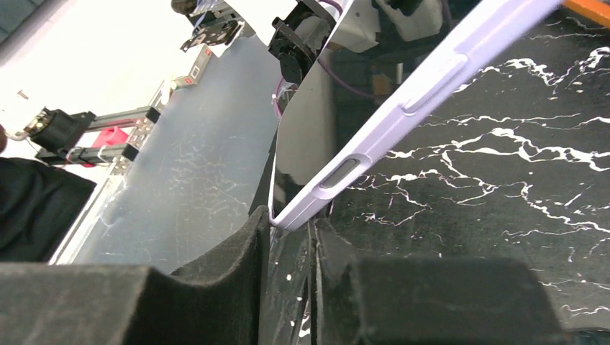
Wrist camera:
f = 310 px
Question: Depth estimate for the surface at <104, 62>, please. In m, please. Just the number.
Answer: 1.647

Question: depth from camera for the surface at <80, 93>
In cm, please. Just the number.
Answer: 161.2

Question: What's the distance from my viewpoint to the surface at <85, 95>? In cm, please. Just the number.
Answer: 158.7

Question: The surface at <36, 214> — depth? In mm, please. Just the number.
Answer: 801

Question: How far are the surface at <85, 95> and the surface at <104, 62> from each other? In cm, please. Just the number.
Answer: 20.6

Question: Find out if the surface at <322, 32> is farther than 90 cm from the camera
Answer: No.

